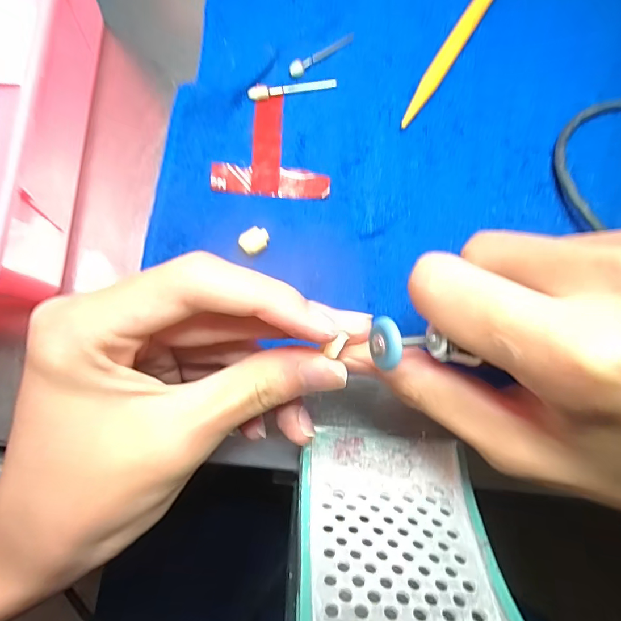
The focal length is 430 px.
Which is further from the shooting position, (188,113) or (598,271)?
(188,113)

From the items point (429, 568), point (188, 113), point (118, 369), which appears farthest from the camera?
point (188, 113)

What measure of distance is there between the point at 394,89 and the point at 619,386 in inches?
7.56

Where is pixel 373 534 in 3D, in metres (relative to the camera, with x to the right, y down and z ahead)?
(0.025, 0.088, 0.169)

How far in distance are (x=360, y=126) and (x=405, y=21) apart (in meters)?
0.07

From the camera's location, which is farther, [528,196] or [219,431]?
[528,196]

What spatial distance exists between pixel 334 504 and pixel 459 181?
168 millimetres

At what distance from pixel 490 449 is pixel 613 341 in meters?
0.05

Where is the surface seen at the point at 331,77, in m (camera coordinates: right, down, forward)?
(0.011, -0.124, 0.230)

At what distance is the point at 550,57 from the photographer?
0.790 ft

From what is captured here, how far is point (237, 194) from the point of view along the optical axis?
0.22m

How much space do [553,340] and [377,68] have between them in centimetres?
19.2

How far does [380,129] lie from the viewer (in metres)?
0.23

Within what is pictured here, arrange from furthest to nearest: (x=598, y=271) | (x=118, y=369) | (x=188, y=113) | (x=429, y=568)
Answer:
(x=188, y=113)
(x=429, y=568)
(x=118, y=369)
(x=598, y=271)

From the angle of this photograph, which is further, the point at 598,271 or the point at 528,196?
the point at 528,196

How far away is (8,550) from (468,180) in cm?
24.3

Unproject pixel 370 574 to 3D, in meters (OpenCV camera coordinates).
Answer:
(0.021, 0.095, 0.155)

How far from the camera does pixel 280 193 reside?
217 mm

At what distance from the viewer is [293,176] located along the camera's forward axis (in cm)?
21.8

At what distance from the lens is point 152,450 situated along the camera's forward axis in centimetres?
13.3

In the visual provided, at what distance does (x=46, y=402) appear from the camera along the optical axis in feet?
0.43

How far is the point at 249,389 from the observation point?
0.14 metres

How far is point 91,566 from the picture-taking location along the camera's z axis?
14.1cm
